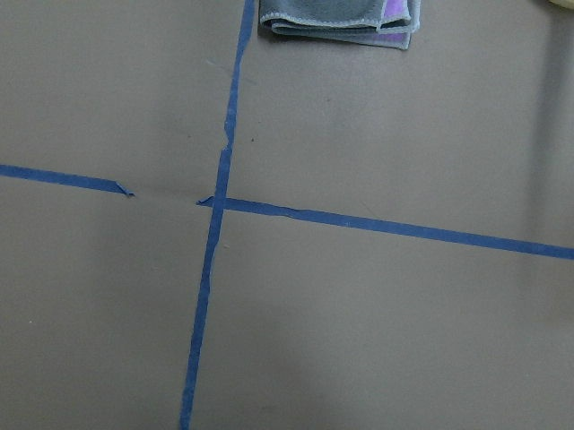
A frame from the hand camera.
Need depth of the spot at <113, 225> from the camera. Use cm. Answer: 36
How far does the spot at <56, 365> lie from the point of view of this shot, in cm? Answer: 36
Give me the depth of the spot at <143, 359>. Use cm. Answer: 36
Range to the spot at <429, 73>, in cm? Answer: 36
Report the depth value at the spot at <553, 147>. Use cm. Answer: 36
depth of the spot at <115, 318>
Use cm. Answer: 36
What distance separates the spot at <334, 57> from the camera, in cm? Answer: 36
